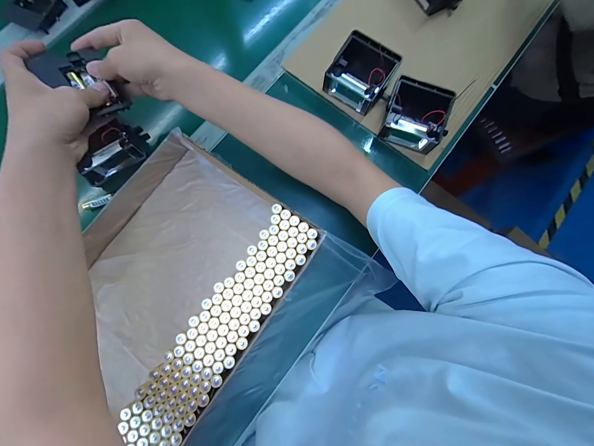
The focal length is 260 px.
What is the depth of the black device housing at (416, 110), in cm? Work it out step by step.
Opposite edges: (427, 83), (406, 148)
Physical size ≈ 10.6 cm
Size in pixels = √((427 - 406)² + (148 - 83)²) = 68 px
Distance = focal length × physical size / size in pixels = 260 × 10.6 / 68 = 40.5 cm
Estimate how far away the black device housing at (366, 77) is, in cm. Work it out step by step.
Opposite edges: (378, 42), (342, 102)
Physical size ≈ 11.2 cm
Size in pixels = √((378 - 342)² + (102 - 42)²) = 70 px
Distance = focal length × physical size / size in pixels = 260 × 11.2 / 70 = 41.6 cm
